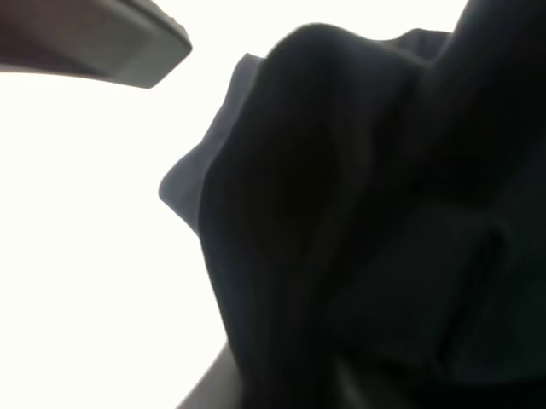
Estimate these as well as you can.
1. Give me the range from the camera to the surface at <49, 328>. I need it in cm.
The depth is 32.6 centimetres.
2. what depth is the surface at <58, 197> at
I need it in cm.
It's about 33.7 centimetres away.
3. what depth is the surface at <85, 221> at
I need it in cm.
About 32.5 centimetres from the camera.
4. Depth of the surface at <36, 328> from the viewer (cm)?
I'd estimate 32.7 centimetres.
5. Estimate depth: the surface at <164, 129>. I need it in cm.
Somewhere near 31.5 centimetres.
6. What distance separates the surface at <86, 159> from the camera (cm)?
Roughly 33.4 centimetres.
